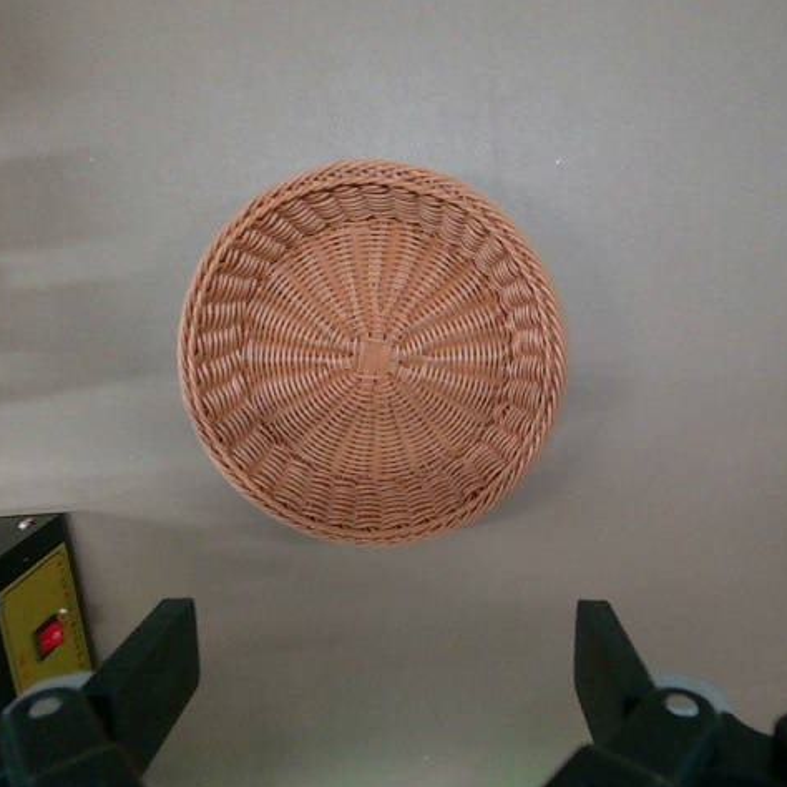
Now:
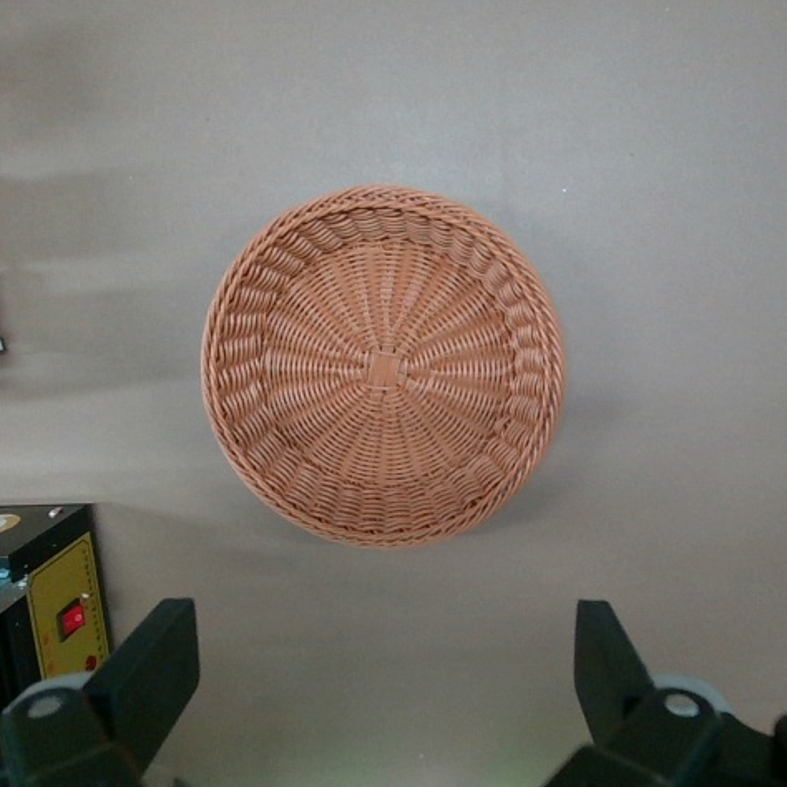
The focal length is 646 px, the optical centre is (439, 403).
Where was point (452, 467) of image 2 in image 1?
[449, 457]
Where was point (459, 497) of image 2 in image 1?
[458, 488]
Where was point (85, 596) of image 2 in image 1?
[63, 612]
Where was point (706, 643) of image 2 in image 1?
[715, 627]
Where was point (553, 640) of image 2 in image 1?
[559, 632]
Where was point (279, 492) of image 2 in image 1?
[268, 491]
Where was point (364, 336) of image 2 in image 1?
[352, 322]
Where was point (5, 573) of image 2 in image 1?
out of view
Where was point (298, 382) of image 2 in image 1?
[282, 374]
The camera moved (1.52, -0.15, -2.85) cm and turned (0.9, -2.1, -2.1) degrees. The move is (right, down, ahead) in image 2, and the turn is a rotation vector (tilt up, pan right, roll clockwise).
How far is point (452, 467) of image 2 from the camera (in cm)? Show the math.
Same point in image 1: (449, 457)
Lens distortion: small
With the camera's turn undone = (449, 457) rotated by (-0.9, 2.1, 2.1) degrees = (471, 468)
Shift in x = 471 - 452 = 19 px
Pixels from centre = 471 - 439 = 32 px
Depth = (focal length × move right - pixels from centre × move ahead) / shift = (646 × 1.52 - 32 × (-2.85)) / 19 = (981.92 - (-91.2)) / 19 = 1073.12 / 19 = 56.5 cm
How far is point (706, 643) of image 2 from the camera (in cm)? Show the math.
Same point in image 1: (715, 627)
Lens distortion: small
With the camera's turn undone = (715, 627) rotated by (-0.9, 2.1, 2.1) degrees = (736, 653)
Shift in x = 736 - 706 = 30 px
Pixels from centre = 736 - 439 = 297 px
Depth = (focal length × move right - pixels from centre × move ahead) / shift = (646 × 1.52 - 297 × (-2.85)) / 30 = (981.92 - (-846.45)) / 30 = 1828.37 / 30 = 60.9 cm
